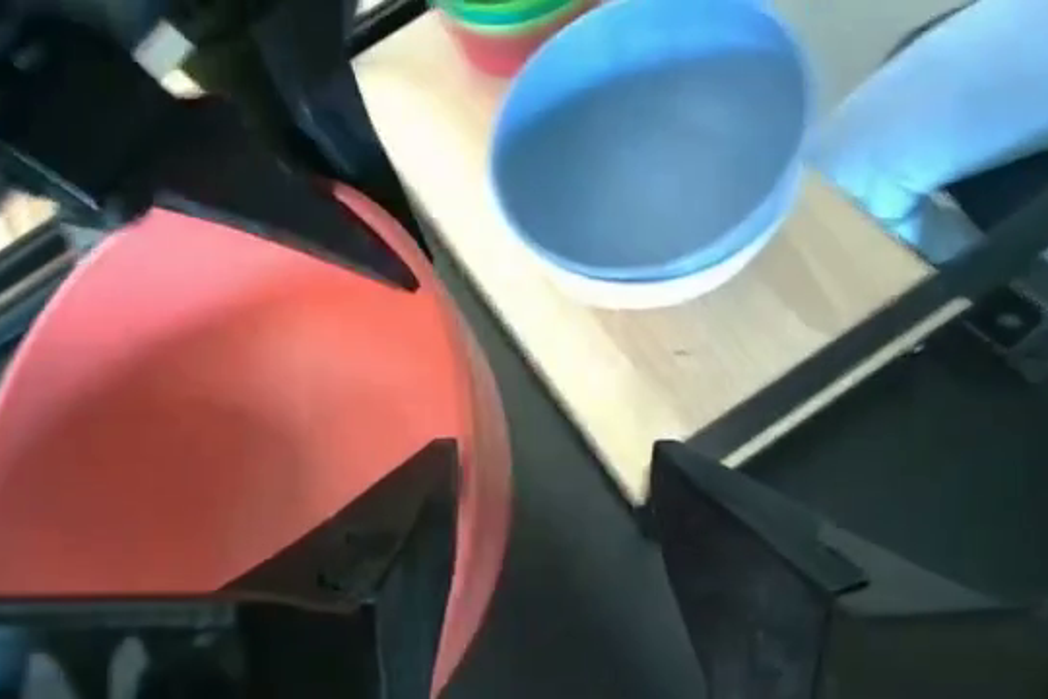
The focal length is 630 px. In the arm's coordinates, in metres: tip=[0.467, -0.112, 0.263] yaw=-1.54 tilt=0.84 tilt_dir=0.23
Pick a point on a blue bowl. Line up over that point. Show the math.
Blue bowl: pixel (653, 125)
Where the gripper would land: (626, 606)
Error right in the picture ≈ 0.039 m
Error up in the picture ≈ 0.223 m
Picture right, in the arm's axes = (cos(yaw), sin(yaw)) = (cos(-1.54), sin(-1.54)) = (0.031, -1.000)
Picture up, in the arm's axes = (-sin(yaw), cos(yaw)) = (1.000, 0.031)
Move = error right · picture right + error up · picture up = 0.039 · (0.031, -1.000) + 0.223 · (1.000, 0.031) = (0.224, -0.032) m
New position = tip + move = (0.467, -0.112) + (0.224, -0.032) = (0.691, -0.144) m
Distance to move = √(0.224² + (-0.032)²) = 0.226 m
Lined up before the move (within 0.02 m)? 0.226 ≥ 0.02, so no
